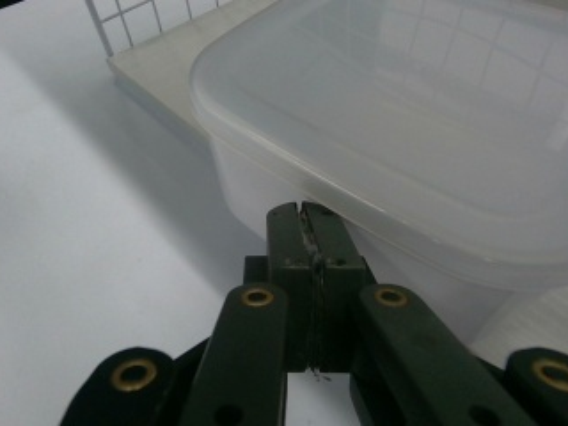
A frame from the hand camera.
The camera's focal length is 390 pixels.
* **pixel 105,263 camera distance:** 0.173 m.
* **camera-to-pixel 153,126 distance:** 0.227 m.
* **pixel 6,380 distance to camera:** 0.143 m.
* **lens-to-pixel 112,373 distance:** 0.055 m.
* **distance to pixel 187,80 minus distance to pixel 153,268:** 0.058 m.
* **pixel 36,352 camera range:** 0.149 m.
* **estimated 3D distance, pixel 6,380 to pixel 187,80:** 0.174 m.
